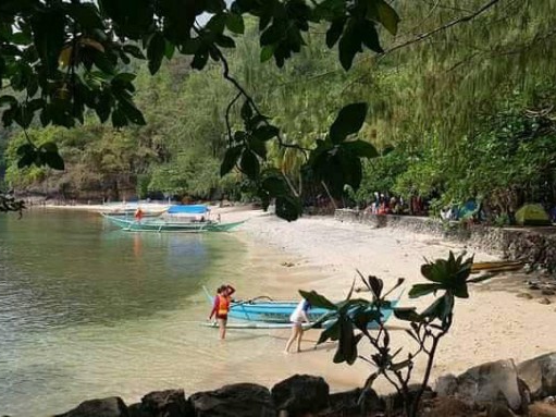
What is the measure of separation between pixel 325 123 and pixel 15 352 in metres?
6.92

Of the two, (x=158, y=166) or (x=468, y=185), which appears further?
(x=158, y=166)

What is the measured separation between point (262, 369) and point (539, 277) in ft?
23.2

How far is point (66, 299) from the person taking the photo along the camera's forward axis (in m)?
15.6

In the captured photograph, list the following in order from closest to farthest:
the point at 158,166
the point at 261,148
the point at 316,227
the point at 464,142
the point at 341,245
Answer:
1. the point at 261,148
2. the point at 464,142
3. the point at 341,245
4. the point at 316,227
5. the point at 158,166

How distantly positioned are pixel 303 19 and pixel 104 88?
768 millimetres

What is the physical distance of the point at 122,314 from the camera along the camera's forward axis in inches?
538

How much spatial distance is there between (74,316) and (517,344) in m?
9.25

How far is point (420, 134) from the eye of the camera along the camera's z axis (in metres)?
10.7

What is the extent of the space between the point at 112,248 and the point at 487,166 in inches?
726

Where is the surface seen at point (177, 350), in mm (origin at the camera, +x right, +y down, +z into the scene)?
(-1696, 2395, 10397)

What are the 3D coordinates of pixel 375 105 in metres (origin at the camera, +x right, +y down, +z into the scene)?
(1.28, -1.36, 8.09)

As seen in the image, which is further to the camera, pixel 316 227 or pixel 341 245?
pixel 316 227

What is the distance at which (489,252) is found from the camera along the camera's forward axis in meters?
16.7

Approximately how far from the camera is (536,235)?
568 inches

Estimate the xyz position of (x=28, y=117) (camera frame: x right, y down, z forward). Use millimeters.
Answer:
(-895, -328, 2198)

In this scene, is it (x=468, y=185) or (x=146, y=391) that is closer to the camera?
(x=146, y=391)

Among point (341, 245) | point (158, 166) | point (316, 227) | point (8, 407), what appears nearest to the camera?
point (8, 407)

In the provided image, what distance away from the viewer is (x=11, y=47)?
185 centimetres

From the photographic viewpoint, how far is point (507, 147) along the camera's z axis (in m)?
13.3

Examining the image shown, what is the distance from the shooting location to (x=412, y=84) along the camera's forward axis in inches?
352

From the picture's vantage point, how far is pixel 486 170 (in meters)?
13.3

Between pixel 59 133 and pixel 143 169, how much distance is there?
8.48m
